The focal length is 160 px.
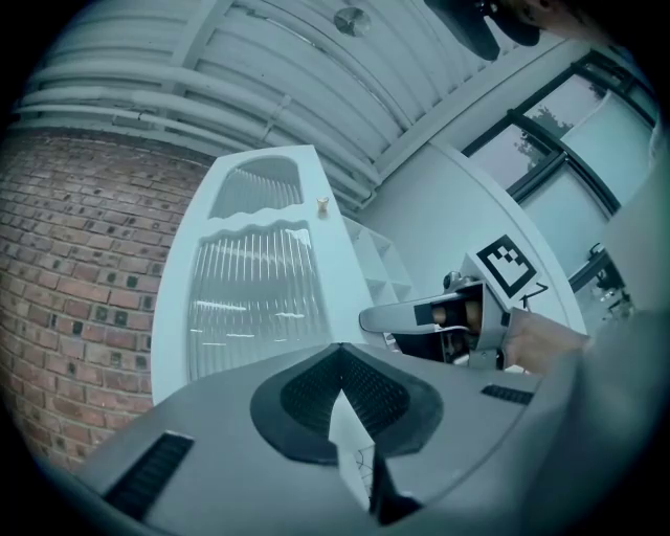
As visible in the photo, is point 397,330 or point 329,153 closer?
point 397,330

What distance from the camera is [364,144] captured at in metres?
1.304

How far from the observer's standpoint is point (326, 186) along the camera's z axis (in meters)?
0.260

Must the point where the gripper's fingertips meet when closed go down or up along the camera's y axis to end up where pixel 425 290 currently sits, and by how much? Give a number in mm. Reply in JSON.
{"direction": "down", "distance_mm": 128}

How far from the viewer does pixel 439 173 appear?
42.76 inches

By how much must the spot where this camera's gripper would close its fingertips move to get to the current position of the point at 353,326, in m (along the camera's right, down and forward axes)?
(0.009, 0.010, 0.050)

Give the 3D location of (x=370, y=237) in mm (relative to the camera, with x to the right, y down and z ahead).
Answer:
(167, -149, 790)

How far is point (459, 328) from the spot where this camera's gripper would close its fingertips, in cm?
10.5

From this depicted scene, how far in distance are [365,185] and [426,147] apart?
0.729m

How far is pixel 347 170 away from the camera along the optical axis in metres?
1.502

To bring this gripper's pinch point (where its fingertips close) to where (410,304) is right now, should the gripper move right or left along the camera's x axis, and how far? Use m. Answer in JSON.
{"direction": "right", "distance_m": 0.061}

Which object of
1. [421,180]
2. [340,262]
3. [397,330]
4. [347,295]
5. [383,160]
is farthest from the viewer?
[383,160]

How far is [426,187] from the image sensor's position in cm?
116.4

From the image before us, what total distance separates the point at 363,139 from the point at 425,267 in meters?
1.291

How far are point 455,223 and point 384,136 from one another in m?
1.070

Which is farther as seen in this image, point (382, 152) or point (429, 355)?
point (382, 152)

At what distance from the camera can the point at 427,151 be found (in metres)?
1.168

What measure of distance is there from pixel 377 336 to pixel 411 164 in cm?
168.1

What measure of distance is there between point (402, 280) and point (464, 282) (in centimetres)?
79.7

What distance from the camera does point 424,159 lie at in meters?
1.191

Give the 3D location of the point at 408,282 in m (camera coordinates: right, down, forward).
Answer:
(0.410, 0.092, 0.860)

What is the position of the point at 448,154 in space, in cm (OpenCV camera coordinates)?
(94.2, -95.0, 101.0)

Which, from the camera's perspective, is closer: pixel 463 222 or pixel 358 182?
pixel 463 222

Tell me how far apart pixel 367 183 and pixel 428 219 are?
0.658 metres

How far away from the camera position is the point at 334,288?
0.593ft

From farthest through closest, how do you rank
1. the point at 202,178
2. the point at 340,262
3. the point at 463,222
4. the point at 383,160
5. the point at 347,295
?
1. the point at 383,160
2. the point at 463,222
3. the point at 202,178
4. the point at 340,262
5. the point at 347,295

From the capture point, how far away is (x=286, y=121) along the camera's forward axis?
71.3 centimetres
